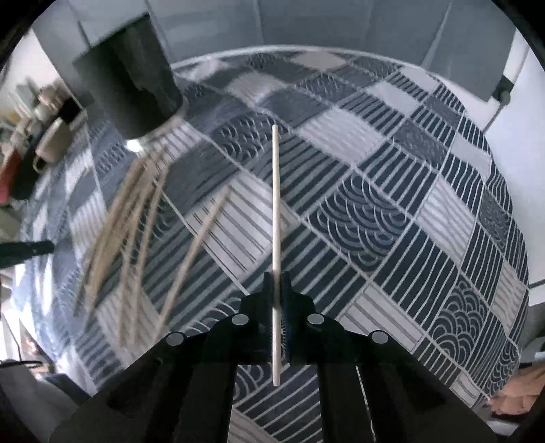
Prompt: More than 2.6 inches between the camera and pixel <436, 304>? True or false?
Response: true

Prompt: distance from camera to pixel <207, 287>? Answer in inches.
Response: 6.2 inches.

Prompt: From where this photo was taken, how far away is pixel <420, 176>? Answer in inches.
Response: 7.0 inches from the camera.

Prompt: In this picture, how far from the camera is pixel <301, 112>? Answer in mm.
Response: Roughly 220 millimeters from the viewpoint.

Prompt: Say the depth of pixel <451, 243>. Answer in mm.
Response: I'd say 149 millimeters.

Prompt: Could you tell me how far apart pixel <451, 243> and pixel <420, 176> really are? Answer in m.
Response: Estimated: 0.078 meters.

